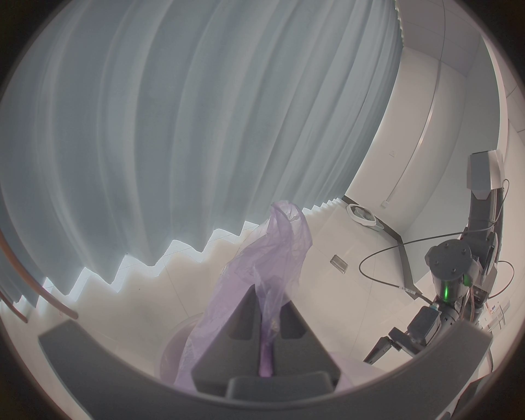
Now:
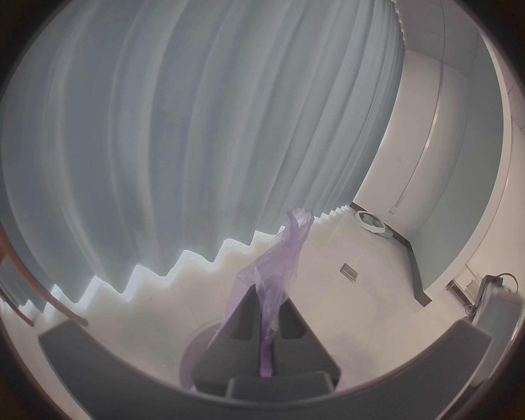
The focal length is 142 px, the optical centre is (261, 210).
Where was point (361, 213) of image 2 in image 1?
[352, 206]
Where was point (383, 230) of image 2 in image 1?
[374, 223]
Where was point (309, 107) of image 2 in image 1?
[301, 96]
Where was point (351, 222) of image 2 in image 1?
[342, 215]
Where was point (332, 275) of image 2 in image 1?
[322, 266]
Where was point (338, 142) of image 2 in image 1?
[330, 133]
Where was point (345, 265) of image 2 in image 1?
[335, 256]
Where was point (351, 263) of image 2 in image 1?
[341, 255]
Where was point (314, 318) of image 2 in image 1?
[303, 309]
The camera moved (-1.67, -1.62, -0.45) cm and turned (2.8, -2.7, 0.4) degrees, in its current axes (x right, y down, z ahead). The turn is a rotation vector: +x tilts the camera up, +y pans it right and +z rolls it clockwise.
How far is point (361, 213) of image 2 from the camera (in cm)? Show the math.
Same point in image 1: (352, 206)
Lens distortion: too large to triangulate
Depth by eye: about 155.5 cm
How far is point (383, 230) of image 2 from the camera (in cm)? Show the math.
Same point in image 1: (374, 223)
Lens distortion: too large to triangulate
Depth by eye: about 130.0 cm
